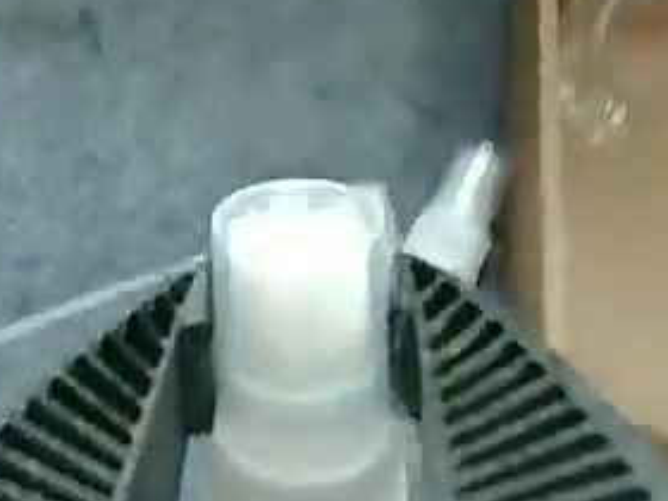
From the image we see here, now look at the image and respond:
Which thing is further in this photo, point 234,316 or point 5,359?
point 5,359

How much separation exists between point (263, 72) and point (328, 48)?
0.02 metres

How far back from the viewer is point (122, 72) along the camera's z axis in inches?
12.71

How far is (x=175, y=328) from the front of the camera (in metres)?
0.12

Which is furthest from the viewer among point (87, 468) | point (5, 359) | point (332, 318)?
point (5, 359)

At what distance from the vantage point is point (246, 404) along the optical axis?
0.13m

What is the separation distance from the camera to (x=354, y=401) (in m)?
0.13

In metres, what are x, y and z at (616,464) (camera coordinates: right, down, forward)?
(0.024, 0.018, 0.098)

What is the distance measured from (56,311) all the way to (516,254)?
124mm

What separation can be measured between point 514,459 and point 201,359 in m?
0.04

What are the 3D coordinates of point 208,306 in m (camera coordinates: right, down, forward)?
(-0.015, 0.007, 0.130)

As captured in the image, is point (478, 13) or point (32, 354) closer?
point (32, 354)

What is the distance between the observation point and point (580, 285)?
31.9 centimetres

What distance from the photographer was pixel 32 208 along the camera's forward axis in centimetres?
30.0

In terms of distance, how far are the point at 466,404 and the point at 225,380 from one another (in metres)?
0.03

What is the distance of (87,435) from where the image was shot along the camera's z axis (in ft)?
0.34

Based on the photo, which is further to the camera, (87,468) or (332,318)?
(332,318)

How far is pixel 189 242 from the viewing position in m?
0.30

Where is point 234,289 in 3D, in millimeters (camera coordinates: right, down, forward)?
(-11, 5, 124)

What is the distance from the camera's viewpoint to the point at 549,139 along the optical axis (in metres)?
0.29

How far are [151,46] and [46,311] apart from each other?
91 mm

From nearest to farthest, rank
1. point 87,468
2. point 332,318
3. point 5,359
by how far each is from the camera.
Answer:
point 87,468
point 332,318
point 5,359

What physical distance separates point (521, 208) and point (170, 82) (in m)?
0.11
